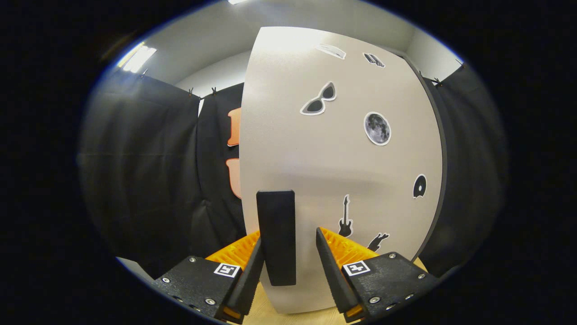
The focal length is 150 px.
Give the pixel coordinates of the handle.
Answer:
(276, 236)

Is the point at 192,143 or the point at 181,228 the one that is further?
the point at 192,143

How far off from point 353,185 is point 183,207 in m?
1.109

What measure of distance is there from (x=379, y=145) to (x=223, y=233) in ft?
3.775

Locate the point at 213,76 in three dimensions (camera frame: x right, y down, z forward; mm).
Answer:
(-866, -1162, 1144)

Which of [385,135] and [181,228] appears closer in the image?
[385,135]

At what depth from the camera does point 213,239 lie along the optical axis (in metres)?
0.899

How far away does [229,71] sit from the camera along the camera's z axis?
108.9cm

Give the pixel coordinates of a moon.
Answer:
(377, 128)

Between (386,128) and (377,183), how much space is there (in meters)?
0.088

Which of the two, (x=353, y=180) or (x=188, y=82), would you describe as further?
(x=188, y=82)

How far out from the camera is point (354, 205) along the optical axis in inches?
6.51

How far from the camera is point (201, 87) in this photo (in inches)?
45.66

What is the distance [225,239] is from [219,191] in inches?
17.39

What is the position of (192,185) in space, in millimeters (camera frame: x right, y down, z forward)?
(-743, 147, 915)

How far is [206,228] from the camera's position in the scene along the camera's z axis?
89.5 cm

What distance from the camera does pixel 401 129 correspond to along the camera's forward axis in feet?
0.546

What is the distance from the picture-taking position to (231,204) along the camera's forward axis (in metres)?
0.916

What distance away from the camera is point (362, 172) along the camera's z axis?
16.6 cm

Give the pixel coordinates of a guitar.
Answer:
[343,222]

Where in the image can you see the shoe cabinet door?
[342,171]
